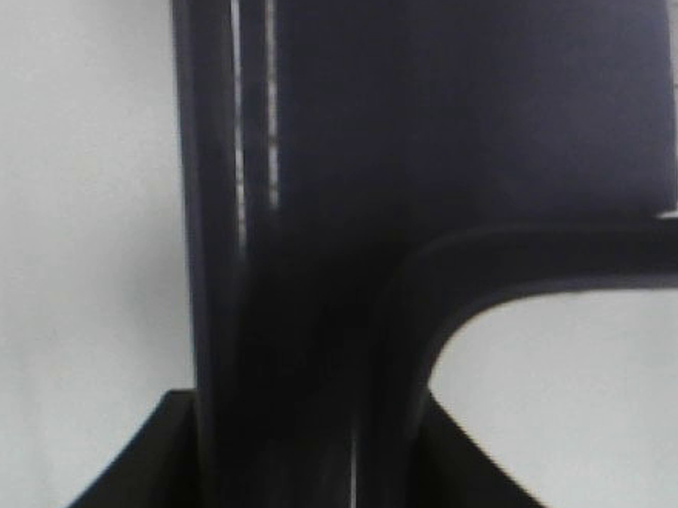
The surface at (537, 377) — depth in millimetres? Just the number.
185
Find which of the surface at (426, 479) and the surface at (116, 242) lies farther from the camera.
surface at (116, 242)
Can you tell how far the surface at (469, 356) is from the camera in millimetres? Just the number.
181
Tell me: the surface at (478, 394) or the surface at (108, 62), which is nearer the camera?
surface at (108, 62)
